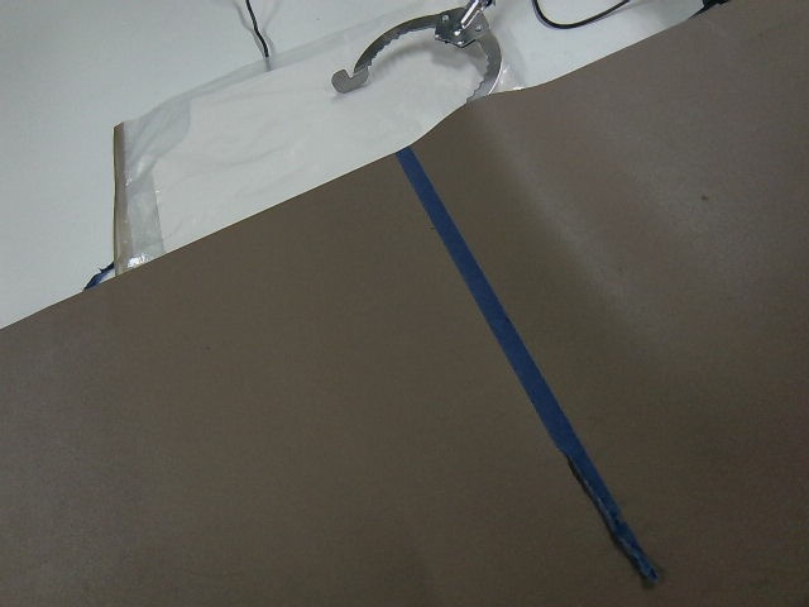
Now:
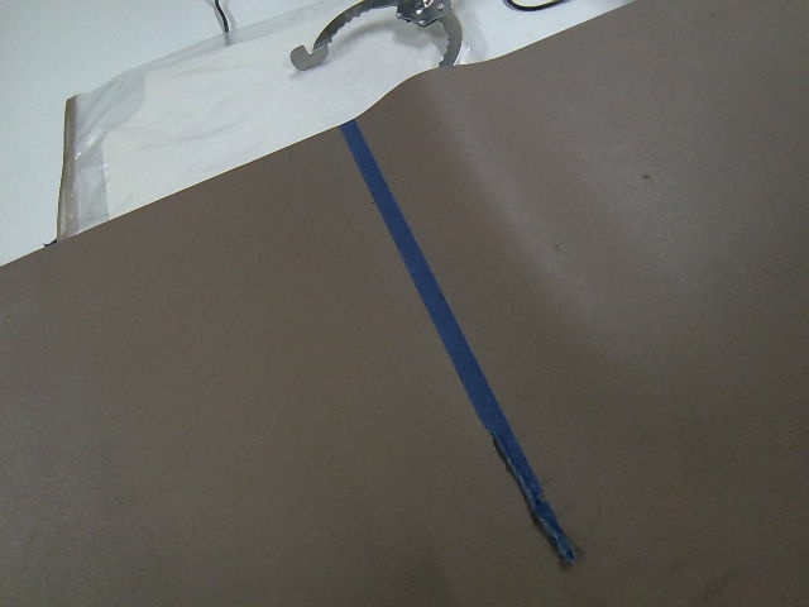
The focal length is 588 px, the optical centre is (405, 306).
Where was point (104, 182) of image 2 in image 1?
[156, 208]
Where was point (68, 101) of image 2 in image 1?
[116, 128]
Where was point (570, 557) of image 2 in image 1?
[653, 576]
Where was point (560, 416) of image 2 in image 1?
[634, 438]
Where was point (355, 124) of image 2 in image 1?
[411, 152]
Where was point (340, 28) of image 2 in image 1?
[379, 51]
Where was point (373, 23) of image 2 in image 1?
[411, 44]
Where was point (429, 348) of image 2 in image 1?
[498, 371]
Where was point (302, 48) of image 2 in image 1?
[343, 72]
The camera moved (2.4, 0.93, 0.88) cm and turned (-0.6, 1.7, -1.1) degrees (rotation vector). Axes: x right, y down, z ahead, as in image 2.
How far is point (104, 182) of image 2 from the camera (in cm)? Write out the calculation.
In image 1: (156, 208)
Lens distortion: small
With the camera's turn undone = (156, 208) rotated by (0.6, -1.7, 1.1) degrees = (137, 195)
Disparity in x = 137 - 104 = 33 px
Pixels from centre = 137 - 405 = -268 px
Depth = (focal length · move right - pixels from centre · move ahead) / disparity = (588 · 2.4 - (-268) · 0.88) / 33 = (1411.2 - (-235.84)) / 33 = 1647.04 / 33 = 49.9 cm
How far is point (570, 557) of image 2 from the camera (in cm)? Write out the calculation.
In image 1: (653, 576)
Lens distortion: small
With the camera's turn undone = (653, 576) rotated by (0.6, -1.7, 1.1) degrees = (627, 570)
Disparity in x = 627 - 570 = 57 px
Pixels from centre = 627 - 405 = 222 px
Depth = (focal length · move right - pixels from centre · move ahead) / disparity = (588 · 2.4 - 222 · 0.88) / 57 = (1411.2 - 195.36) / 57 = 1215.84 / 57 = 21.3 cm
